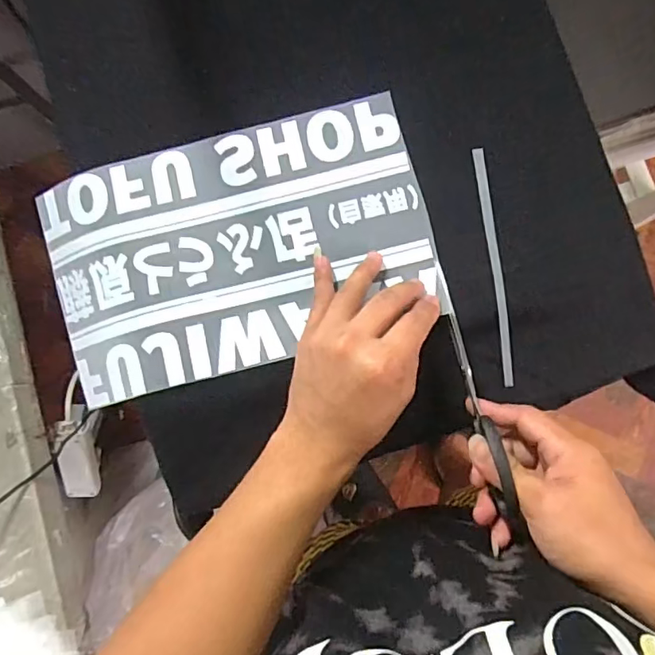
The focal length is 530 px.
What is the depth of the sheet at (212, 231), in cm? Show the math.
Endpoints: (59, 299), (423, 203)
Real size ≈ 29.8 cm
Size in the image = √((423 - 59)² + (299 - 203)²) = 376 px
Depth = focal length · real size / size in the image = 530 · 29.8 / 376 = 42.0 cm
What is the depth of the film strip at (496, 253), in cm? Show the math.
Endpoints: (479, 148), (511, 387)
Real size ≈ 18.3 cm
Size in the image = √((511 - 479)² + (387 - 148)²) = 241 px
Depth = focal length · real size / size in the image = 530 · 18.3 / 241 = 40.2 cm
